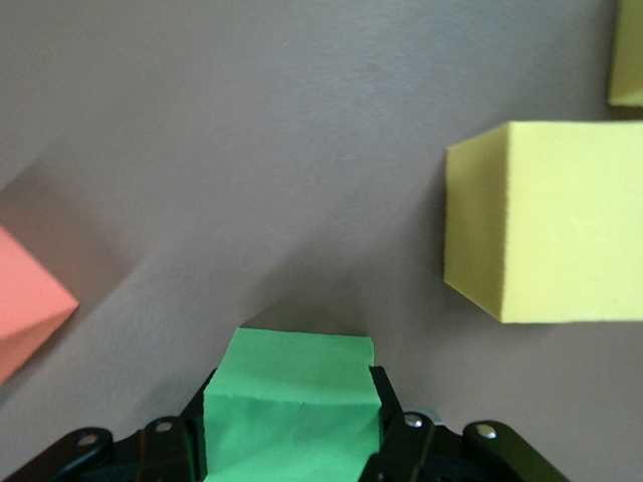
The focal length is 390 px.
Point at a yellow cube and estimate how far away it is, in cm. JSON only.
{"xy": [548, 221], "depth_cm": 11.3}
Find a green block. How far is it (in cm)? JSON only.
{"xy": [290, 401], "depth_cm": 11.8}
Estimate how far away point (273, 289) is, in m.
0.18
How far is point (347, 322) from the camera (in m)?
0.18
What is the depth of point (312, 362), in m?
0.15
